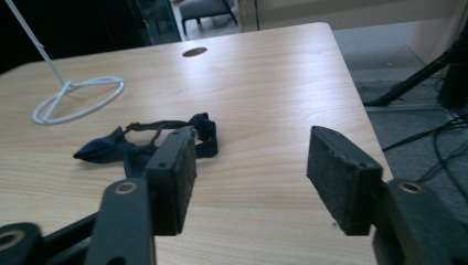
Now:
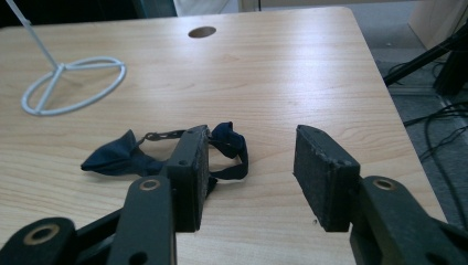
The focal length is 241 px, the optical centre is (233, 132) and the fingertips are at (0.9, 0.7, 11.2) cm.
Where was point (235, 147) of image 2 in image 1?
[206, 129]
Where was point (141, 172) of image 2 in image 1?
[124, 156]
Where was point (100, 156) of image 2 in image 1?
[90, 146]
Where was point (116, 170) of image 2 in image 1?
[103, 157]
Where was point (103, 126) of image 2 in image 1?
[98, 128]
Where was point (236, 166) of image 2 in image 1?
[205, 143]
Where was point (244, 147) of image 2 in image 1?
[213, 129]
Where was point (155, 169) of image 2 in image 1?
[135, 151]
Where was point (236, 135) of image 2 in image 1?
[209, 121]
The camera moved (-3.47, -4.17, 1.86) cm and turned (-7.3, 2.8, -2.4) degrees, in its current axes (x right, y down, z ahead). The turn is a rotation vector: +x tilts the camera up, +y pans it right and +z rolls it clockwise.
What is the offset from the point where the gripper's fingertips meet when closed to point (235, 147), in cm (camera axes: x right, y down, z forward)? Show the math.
Match in image 1: (206, 129)
Lens distortion: small
With the camera's turn undone = (206, 129) rotated by (7.3, -2.8, 2.4) degrees = (194, 97)
Shift in y = 97 - 147 = -50 px
Pixels from centre = 97 - 132 = -35 px
Depth = (focal length * move down - pixels from centre * move ahead) / shift = (241 * (-4.17) - (-35) * 1.86) / (-50) = (-1004.97 - (-65.1)) / (-50) = -939.87 / (-50) = 18.8 cm
Right of the camera = (x - centre x) * depth / focal length = (235 - 233) * 18.8 / 241 = 0.2 cm
Down from the camera = (y - centre y) * depth / focal length = (147 - 132) * 18.8 / 241 = 1.2 cm
Offset = (right, down, depth) - fingertips = (0.2, 1.2, 18.8) - (0.9, 0.7, 11.2) = (-0.7, 0.5, 7.6) cm
Would closing now pinch that exact spot? no
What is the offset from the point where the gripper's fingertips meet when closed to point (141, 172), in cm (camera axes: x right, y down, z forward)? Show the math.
Match in image 1: (124, 156)
Lens distortion: small
With the camera's turn undone = (124, 156) rotated by (7.3, -2.8, 2.4) degrees = (110, 120)
Shift in y = 120 - 172 = -52 px
Pixels from centre = 120 - 132 = -12 px
Depth = (focal length * move down - pixels from centre * move ahead) / shift = (241 * (-4.17) - (-12) * 1.86) / (-52) = (-1004.97 - (-22.32)) / (-52) = -982.65 / (-52) = 18.9 cm
Right of the camera = (x - centre x) * depth / focal length = (141 - 233) * 18.9 / 241 = -7.2 cm
Down from the camera = (y - centre y) * depth / focal length = (172 - 132) * 18.9 / 241 = 3.1 cm
Offset = (right, down, depth) - fingertips = (-7.2, 3.1, 18.9) - (0.9, 0.7, 11.2) = (-8.1, 2.4, 7.7) cm
Would closing now pinch that exact spot? no
